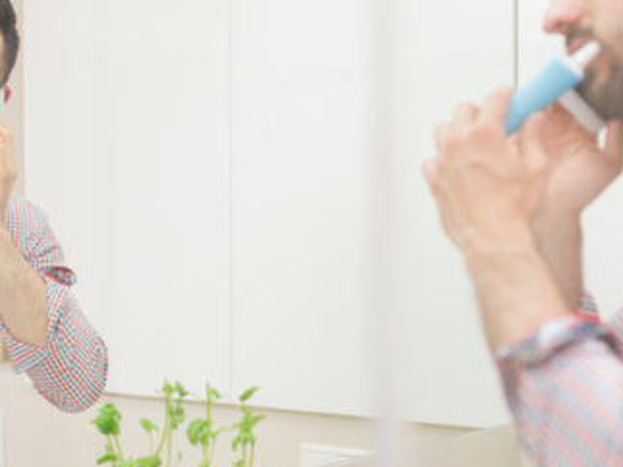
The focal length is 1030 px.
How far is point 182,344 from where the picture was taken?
109 centimetres

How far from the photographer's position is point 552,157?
30.7 inches

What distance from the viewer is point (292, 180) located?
4.06ft

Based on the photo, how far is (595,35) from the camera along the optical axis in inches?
30.6

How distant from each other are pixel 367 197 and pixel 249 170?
141 millimetres

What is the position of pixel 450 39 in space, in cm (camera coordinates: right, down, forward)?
(13, -18, 95)

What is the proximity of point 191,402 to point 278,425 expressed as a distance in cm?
14

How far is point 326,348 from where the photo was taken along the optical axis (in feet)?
4.06

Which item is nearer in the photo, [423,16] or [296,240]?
[423,16]

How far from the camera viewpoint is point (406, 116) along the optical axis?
36.0 inches

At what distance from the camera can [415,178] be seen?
0.88 meters

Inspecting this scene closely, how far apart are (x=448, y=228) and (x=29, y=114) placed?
0.39 m

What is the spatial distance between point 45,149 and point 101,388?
0.79 feet

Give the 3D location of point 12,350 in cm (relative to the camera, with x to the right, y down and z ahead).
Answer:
(-27, 11, 92)

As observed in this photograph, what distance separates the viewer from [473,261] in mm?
777

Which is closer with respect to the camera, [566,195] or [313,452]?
[566,195]

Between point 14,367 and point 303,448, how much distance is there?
43cm

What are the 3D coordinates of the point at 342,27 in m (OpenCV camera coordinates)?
(0.04, -0.25, 1.24)

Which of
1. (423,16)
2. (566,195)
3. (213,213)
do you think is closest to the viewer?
(566,195)

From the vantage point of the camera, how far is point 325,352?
48.6 inches

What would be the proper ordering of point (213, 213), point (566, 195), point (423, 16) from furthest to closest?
1. point (213, 213)
2. point (423, 16)
3. point (566, 195)

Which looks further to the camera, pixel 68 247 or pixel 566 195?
pixel 68 247

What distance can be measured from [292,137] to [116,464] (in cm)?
44
